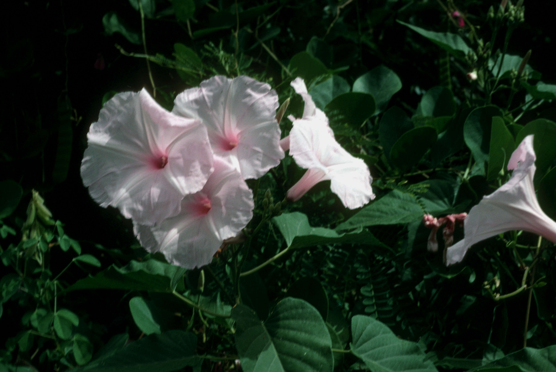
Q1. Determine the distance from the broad green leaf at (150,354) to the vine stem at (531,294). (Unit: centimeters)
A1. 24.4

Q2. How wide do my fingers need to spread to hold the vine stem at (531,294)? (Unit: centimeters)
A2. 0.2

